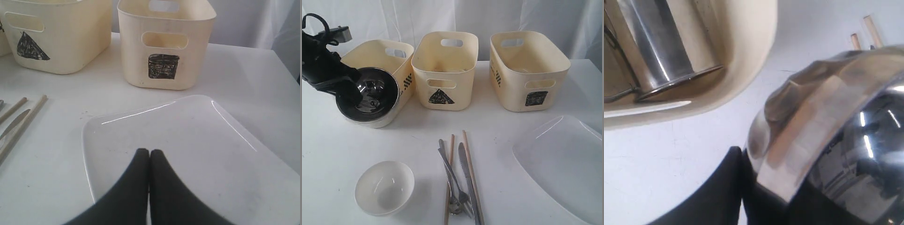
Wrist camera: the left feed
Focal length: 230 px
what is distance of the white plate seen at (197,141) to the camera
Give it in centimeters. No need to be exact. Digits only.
35
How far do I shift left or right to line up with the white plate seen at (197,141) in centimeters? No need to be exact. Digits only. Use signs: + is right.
+8
